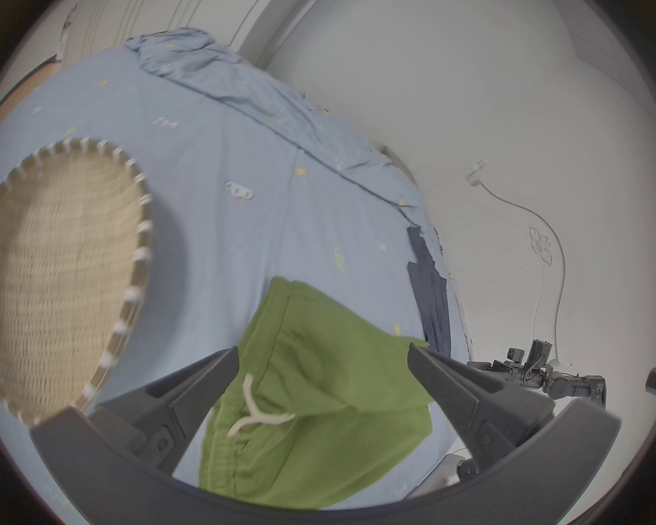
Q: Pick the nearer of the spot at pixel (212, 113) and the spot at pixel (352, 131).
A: The spot at pixel (212, 113)
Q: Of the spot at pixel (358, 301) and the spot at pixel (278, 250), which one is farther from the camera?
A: The spot at pixel (358, 301)
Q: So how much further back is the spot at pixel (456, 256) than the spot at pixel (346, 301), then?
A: 64.5 centimeters
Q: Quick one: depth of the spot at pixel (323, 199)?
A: 43.7 centimeters
